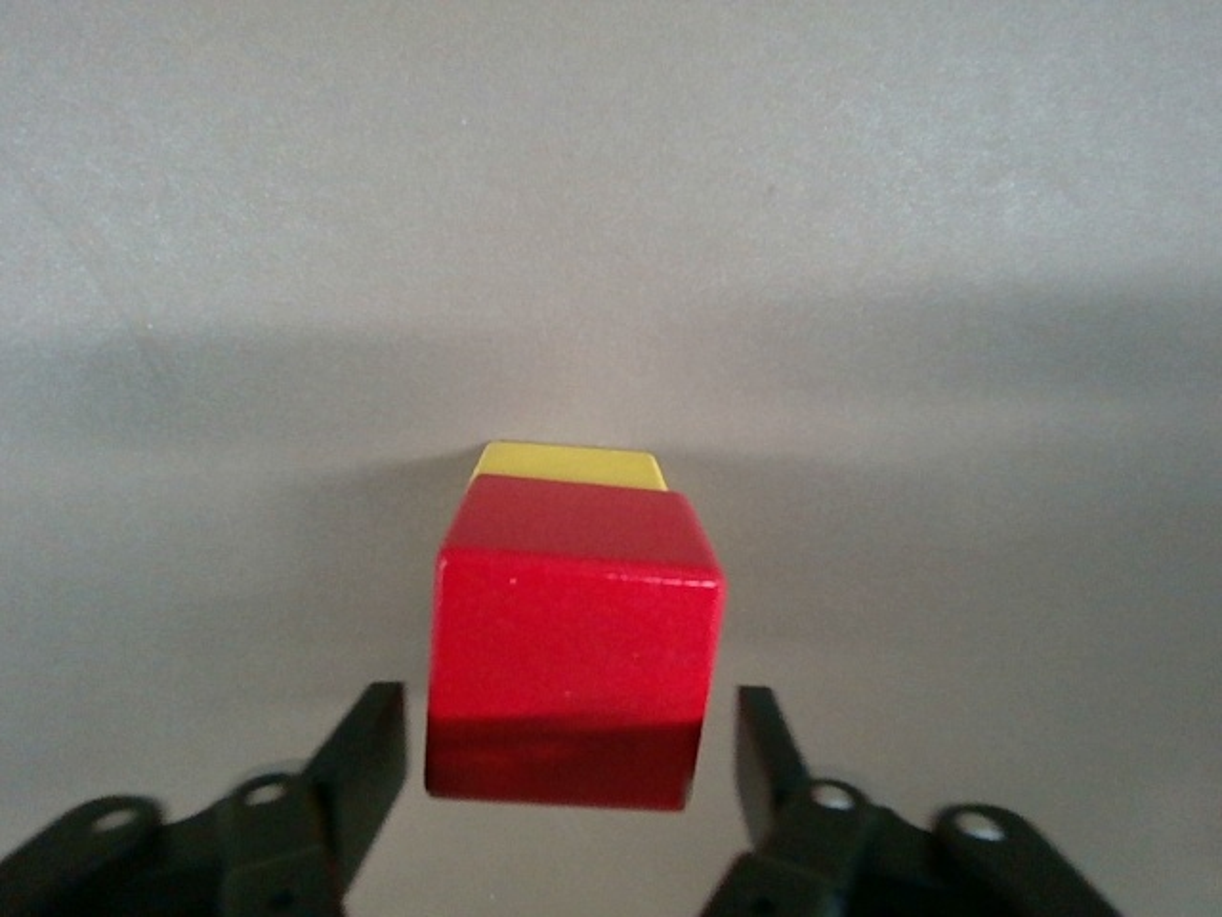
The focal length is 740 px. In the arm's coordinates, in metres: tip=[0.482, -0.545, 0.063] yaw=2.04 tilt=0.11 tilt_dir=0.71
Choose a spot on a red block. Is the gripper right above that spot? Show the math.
Red block: pixel (579, 591)
Spot straight below the gripper: (570, 746)
Gap right in the picture ≈ 0.003 m
Gap up in the picture ≈ 0.046 m
Picture right, in the arm's axes = (cos(yaw), sin(yaw)) = (cos(2.04), sin(2.04)) = (-0.452, 0.892)
Picture up, in the arm's axes = (-sin(yaw), cos(yaw)) = (-0.892, -0.452)
Move = gap right * picture right + gap up * picture up = 0.003 * (-0.452, 0.892) + 0.046 * (-0.892, -0.452) = (-0.042, -0.018) m
Target = tip + move = (0.482, -0.545) + (-0.042, -0.018) = (0.440, -0.563) m
Length of the move = sqrt((-0.042)^2 + (-0.018)^2) = 0.046 m
Lined up (within 0.02 m)? 0.046 >= 0.02, so no
